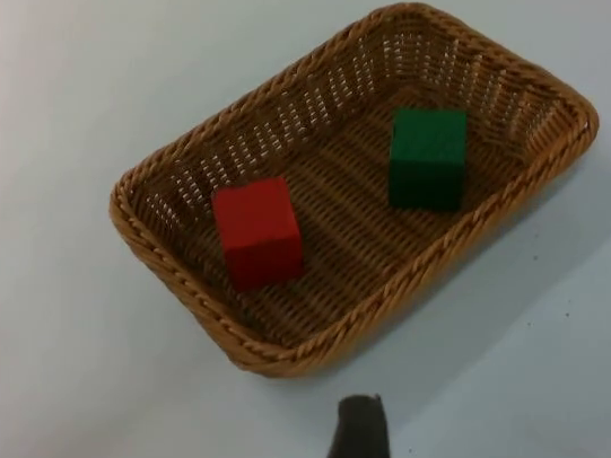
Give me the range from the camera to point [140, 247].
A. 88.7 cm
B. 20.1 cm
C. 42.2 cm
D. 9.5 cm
C
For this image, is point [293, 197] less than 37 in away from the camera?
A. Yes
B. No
A
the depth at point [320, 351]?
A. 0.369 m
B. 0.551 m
A
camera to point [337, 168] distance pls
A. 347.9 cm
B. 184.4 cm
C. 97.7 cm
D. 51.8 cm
D
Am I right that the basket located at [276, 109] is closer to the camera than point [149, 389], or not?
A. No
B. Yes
A
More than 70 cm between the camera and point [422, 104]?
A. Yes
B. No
B
